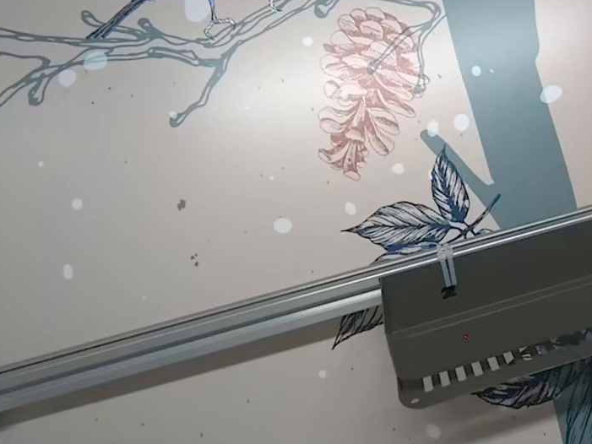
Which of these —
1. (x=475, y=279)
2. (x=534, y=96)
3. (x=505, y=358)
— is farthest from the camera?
(x=534, y=96)

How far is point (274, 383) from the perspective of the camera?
0.625 meters

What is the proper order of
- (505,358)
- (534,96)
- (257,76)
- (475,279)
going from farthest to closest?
1. (257,76)
2. (534,96)
3. (475,279)
4. (505,358)

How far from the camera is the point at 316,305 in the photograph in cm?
56.6

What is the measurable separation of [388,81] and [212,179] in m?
0.203

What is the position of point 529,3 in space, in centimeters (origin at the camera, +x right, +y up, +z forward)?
(25.2, 22.5, 57.4)

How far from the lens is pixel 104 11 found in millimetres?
646

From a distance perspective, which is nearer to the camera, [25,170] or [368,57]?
[368,57]

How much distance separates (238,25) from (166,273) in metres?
0.246

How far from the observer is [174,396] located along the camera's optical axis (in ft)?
2.100

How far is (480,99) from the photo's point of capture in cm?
58.6

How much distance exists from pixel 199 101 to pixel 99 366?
253 mm

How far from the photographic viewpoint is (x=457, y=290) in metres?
0.538

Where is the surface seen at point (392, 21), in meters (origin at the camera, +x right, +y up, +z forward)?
(0.104, 0.201, 0.602)

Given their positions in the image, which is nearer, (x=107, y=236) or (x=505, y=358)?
(x=505, y=358)

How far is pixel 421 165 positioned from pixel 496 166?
0.082m

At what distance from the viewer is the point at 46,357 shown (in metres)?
0.628

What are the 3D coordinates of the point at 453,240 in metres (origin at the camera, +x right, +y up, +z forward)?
(0.169, -0.018, 0.592)

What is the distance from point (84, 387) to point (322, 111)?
1.068 ft

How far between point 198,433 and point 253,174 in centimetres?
25.0

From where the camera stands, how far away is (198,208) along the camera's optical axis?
63.4 cm

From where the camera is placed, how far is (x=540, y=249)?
0.520 meters

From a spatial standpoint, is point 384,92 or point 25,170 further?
point 25,170
